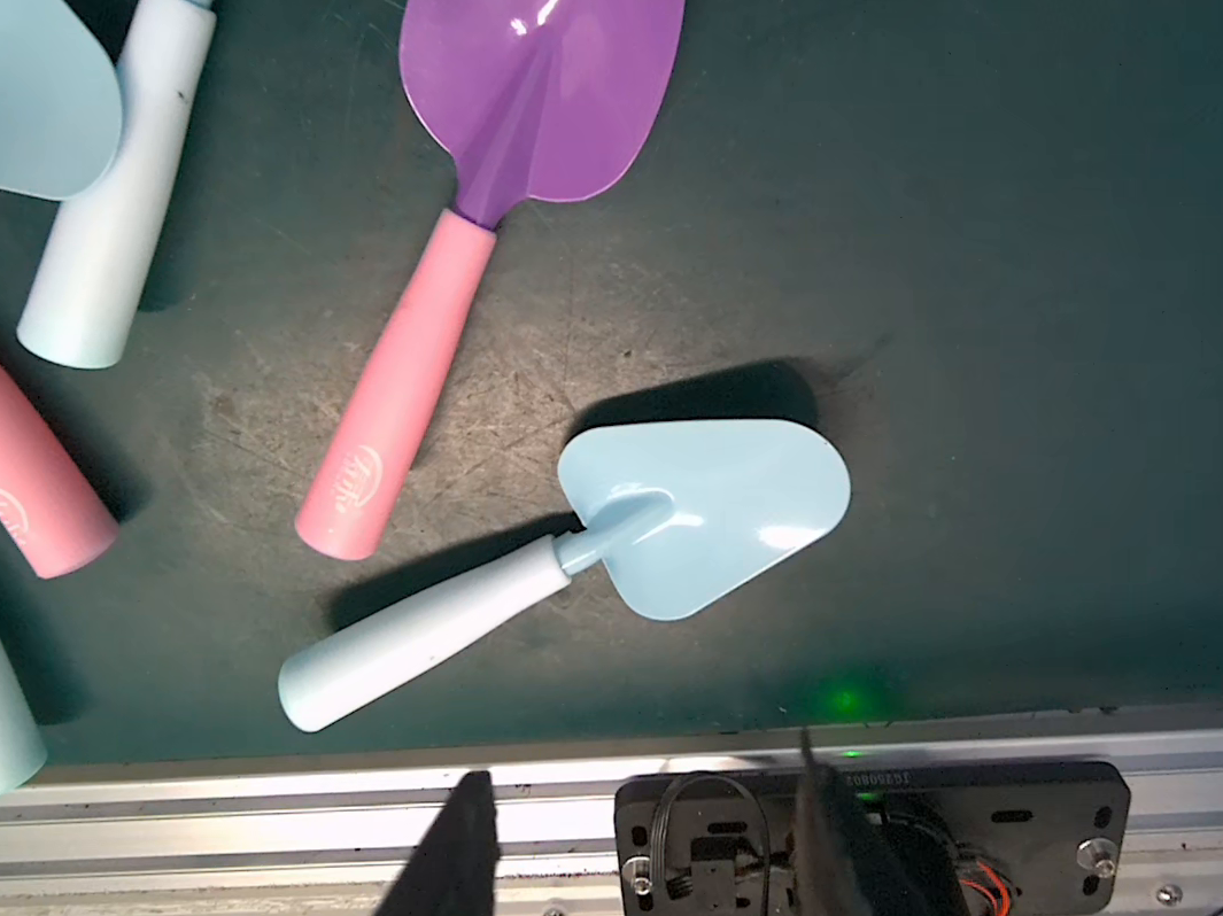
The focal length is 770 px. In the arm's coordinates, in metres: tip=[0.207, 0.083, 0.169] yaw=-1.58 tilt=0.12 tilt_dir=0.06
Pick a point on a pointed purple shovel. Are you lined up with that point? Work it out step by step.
Pointed purple shovel: at (547, 14)
Spot straight below the gripper: (643, 372)
Error right in the picture ≈ -0.027 m
Error up in the picture ≈ 0.098 m
Picture right, in the arm's axes = (cos(yaw), sin(yaw)) = (cos(-1.58), sin(-1.58)) = (-0.009, -1.000)
Picture up, in the arm's axes = (-sin(yaw), cos(yaw)) = (1.000, -0.009)
Move = error right × picture right + error up × picture up = -0.027 × (-0.009, -1.000) + 0.098 × (1.000, -0.009) = (0.098, 0.026) m
New position = tip + move = (0.207, 0.083) + (0.098, 0.026) = (0.305, 0.109) m
Distance to move = √(0.098² + 0.026²) = 0.101 m
Lined up (within 0.02 m)? 0.101 ≥ 0.02, so no
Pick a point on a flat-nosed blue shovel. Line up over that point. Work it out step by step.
Flat-nosed blue shovel: at (705, 514)
Spot straight below the gripper: (643, 372)
Error right in the picture ≈ 0.020 m
Error up in the picture ≈ -0.041 m
Picture right, in the arm's axes = (cos(yaw), sin(yaw)) = (cos(-1.58), sin(-1.58)) = (-0.009, -1.000)
Picture up, in the arm's axes = (-sin(yaw), cos(yaw)) = (1.000, -0.009)
Move = error right × picture right + error up × picture up = 0.020 × (-0.009, -1.000) + (-0.041) × (1.000, -0.009) = (-0.041, -0.020) m
New position = tip + move = (0.207, 0.083) + (-0.041, -0.020) = (0.166, 0.063) m
Distance to move = √((-0.041)² + (-0.020)²) = 0.046 m
Already lined up (within 0.02 m)? 0.046 ≥ 0.02, so no
